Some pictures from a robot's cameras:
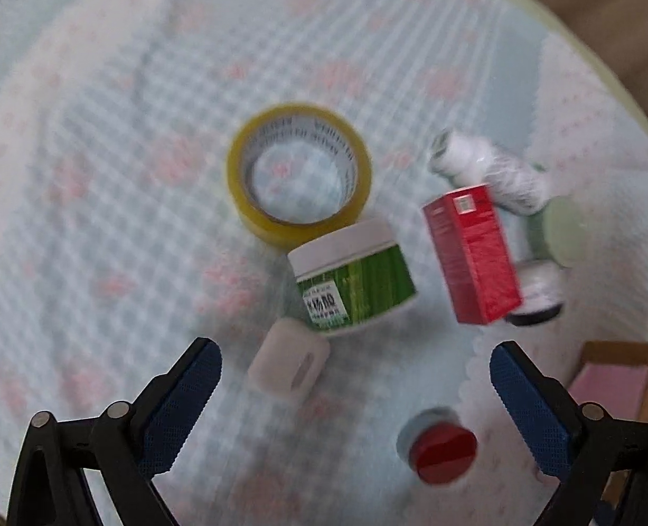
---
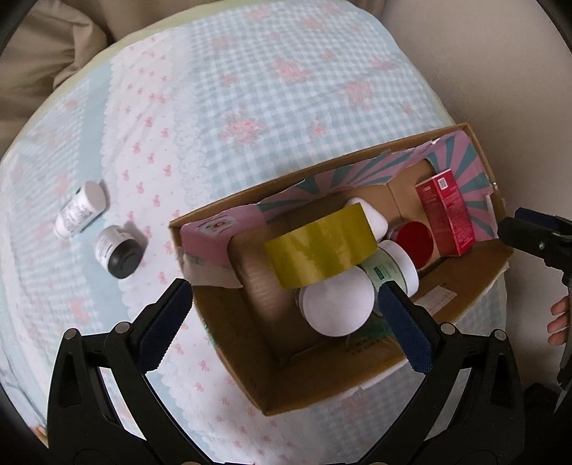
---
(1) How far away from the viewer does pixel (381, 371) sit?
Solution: about 5 inches
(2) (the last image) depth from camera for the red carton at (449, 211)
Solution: about 8 inches
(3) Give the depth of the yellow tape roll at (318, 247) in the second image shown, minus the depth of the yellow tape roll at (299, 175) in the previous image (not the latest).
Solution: -3 inches
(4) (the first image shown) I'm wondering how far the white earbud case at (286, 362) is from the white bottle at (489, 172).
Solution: about 8 inches
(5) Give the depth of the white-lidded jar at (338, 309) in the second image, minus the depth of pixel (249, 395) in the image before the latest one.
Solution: -1 inch
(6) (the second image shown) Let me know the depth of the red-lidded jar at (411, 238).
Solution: about 8 inches
